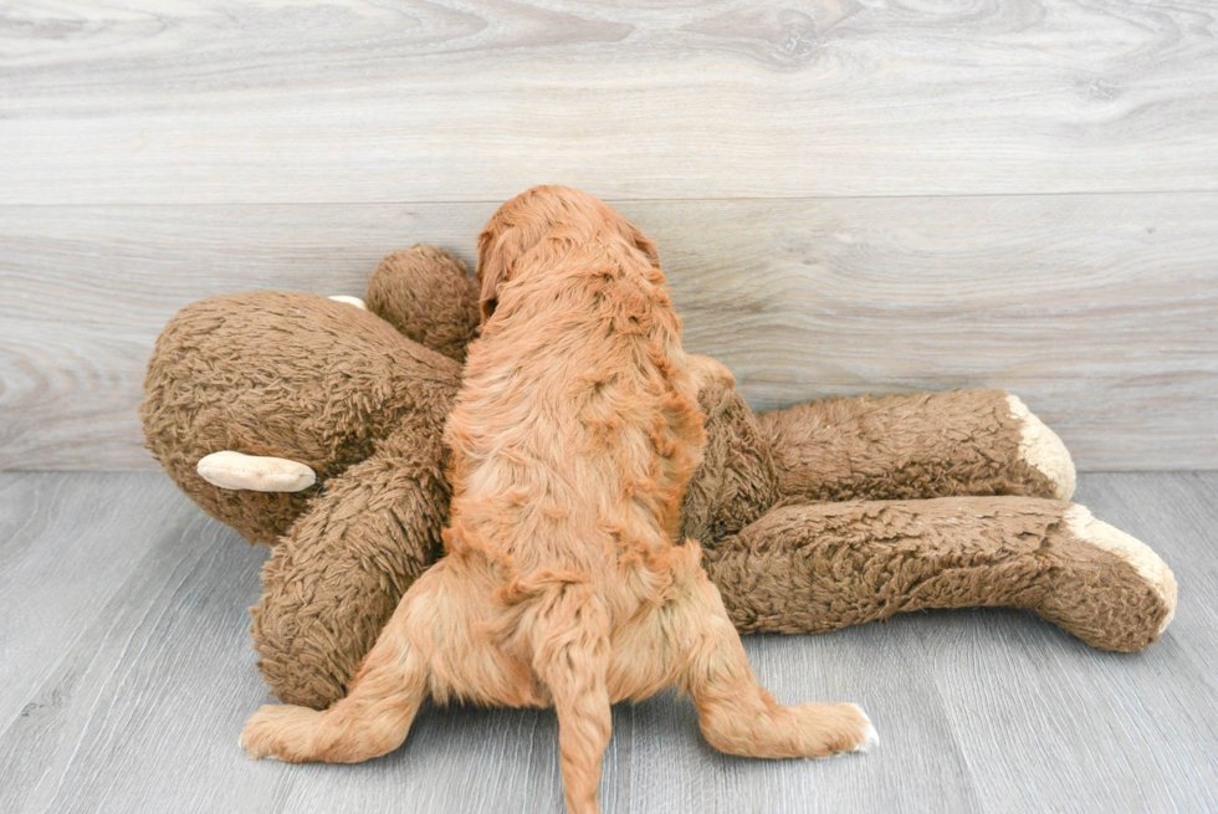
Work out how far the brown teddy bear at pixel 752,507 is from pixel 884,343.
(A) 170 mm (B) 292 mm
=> (A)
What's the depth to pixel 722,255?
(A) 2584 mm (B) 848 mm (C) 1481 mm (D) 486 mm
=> (B)
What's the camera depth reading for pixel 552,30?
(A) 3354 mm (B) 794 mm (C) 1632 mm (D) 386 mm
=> (B)
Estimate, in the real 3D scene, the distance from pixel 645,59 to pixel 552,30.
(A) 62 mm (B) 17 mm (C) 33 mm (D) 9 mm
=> (A)
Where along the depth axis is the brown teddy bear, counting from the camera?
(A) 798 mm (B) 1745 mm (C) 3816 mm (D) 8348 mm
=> (A)
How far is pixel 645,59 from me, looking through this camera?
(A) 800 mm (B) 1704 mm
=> (A)
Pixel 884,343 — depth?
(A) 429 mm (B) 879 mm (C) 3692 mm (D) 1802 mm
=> (B)
